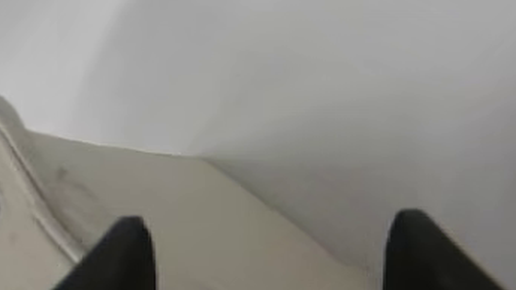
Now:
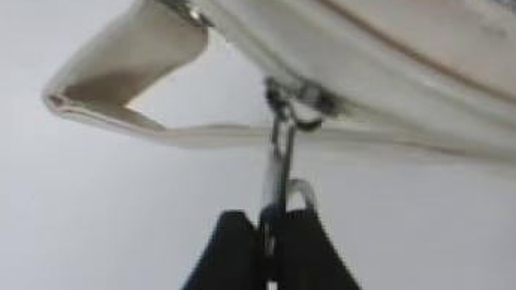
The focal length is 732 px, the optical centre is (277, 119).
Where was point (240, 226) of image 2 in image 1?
on the gripper
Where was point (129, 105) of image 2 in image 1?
out of view
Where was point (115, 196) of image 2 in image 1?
out of view
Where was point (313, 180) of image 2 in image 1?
out of view
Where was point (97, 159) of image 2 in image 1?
out of view
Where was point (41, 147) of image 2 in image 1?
out of view
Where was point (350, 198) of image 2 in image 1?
out of view
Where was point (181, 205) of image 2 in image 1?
out of view
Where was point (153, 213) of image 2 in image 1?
out of view
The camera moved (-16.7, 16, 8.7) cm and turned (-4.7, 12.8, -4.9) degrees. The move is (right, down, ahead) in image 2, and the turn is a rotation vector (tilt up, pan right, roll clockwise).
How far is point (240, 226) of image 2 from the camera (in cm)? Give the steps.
Match in image 1: it moves with the camera, so can't triangulate
Depth ≈ 11.1 cm
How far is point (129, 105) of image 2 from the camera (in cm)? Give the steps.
Match in image 1: out of view, so can't triangulate
Depth ≈ 25.6 cm
